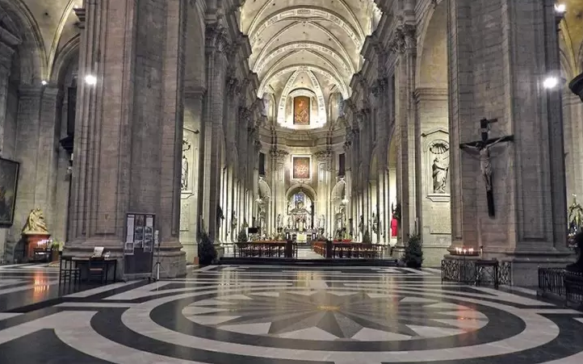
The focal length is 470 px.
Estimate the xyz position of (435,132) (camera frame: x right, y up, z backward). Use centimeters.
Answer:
(661, 226, -2165)

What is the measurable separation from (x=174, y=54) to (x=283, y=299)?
9154mm

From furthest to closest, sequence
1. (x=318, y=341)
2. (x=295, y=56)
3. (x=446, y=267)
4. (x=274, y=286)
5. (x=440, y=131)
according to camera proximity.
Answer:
(x=295, y=56), (x=440, y=131), (x=446, y=267), (x=274, y=286), (x=318, y=341)

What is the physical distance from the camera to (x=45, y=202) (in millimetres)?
24526

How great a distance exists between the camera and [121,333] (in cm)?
641

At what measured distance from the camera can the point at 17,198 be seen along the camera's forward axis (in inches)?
941

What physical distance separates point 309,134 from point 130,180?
154 feet

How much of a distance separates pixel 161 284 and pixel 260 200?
41775mm

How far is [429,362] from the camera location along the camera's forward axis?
5.15 m

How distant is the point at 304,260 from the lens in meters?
23.6

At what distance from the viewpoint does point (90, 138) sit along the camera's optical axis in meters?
13.2

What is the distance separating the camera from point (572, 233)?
23.0 m

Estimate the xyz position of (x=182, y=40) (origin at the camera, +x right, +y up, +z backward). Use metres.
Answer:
(-3.64, 4.73, -15.73)

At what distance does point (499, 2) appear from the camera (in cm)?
1450

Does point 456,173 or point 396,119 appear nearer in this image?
point 456,173

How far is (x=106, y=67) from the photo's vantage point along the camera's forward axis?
13.5 m

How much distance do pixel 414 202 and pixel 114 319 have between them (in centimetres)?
1700

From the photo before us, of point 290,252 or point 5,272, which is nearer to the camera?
point 5,272

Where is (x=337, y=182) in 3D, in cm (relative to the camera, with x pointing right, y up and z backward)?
(548, 0, -5663)

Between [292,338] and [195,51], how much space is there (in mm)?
18049

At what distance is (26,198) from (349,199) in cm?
3034

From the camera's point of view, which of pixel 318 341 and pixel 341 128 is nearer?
pixel 318 341

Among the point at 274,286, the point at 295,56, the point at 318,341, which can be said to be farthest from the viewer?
the point at 295,56
